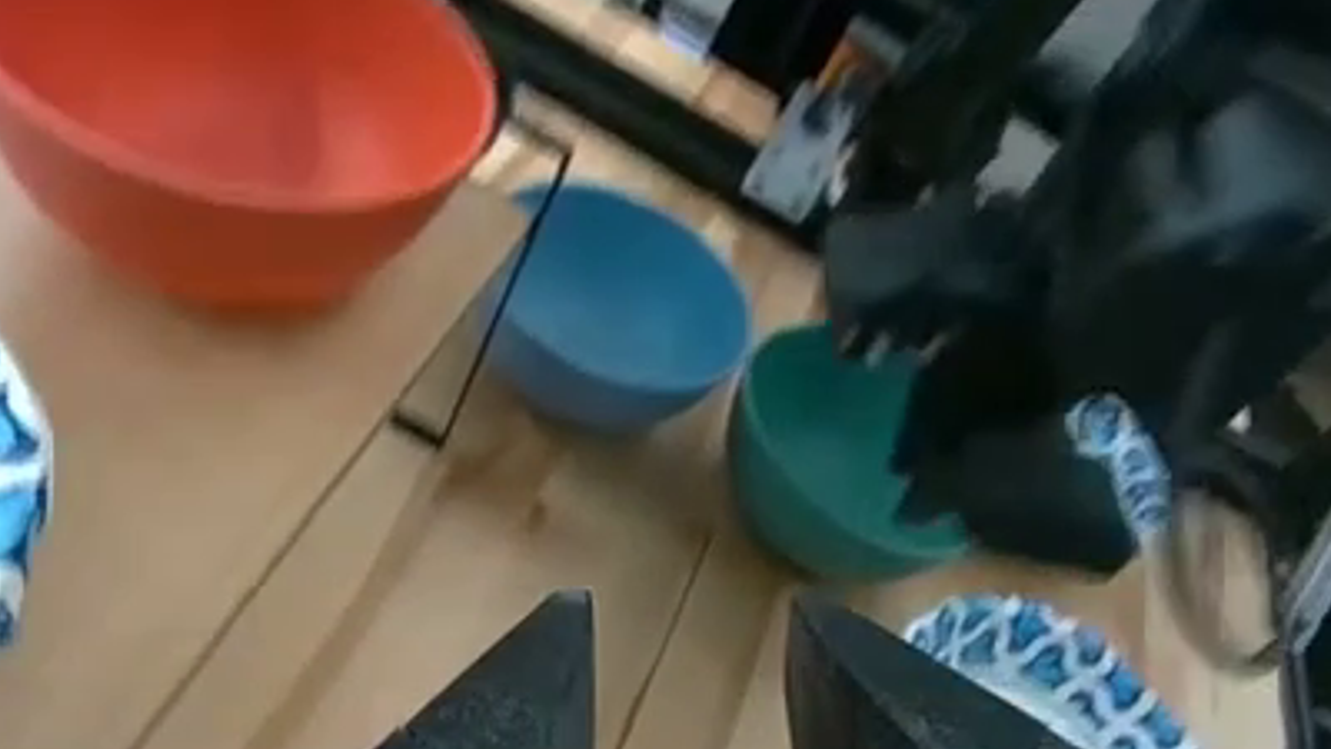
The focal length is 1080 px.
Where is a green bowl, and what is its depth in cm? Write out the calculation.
Position in the image: (820, 404)
Edges: (794, 332), (870, 580)
Size in pixels = √((870 − 794)² + (580 − 332)²) = 259 px
True size ≈ 13.9 cm
Depth = focal length × true size ÷ size in pixels = 1080 × 13.9 ÷ 259 = 58.0 cm
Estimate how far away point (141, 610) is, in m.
0.263
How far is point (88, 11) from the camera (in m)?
0.324
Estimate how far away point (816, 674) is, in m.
0.092
